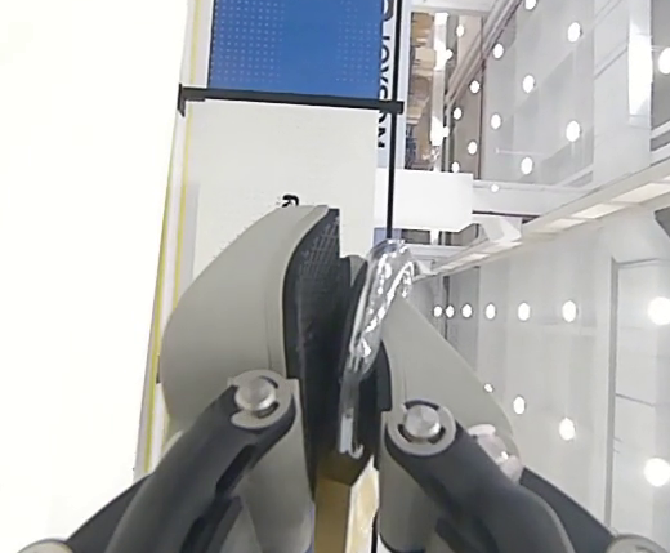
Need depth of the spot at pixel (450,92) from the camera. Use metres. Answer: 10.658 m.
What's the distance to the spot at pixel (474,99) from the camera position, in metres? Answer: 10.658 m.
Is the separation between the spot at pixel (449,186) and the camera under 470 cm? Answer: No.
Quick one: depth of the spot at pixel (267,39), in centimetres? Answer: 309.5 cm.
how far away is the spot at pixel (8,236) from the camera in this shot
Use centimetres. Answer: 35.4 cm.
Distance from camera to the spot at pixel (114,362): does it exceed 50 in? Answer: No.
